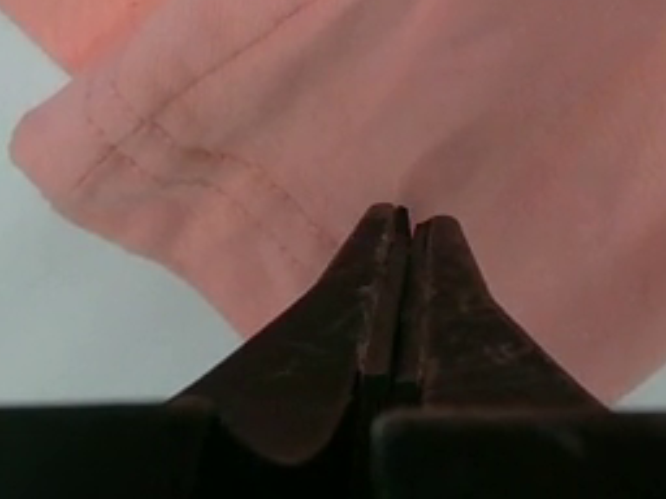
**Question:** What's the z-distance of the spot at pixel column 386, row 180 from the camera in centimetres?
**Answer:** 15.3cm, roughly.

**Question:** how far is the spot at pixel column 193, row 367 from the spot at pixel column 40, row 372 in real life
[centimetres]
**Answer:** 3.1cm

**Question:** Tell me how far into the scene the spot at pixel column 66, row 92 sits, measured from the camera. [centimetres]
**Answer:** Somewhere near 16.4cm.

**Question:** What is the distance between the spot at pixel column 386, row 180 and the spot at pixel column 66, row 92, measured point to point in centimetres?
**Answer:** 5.3cm

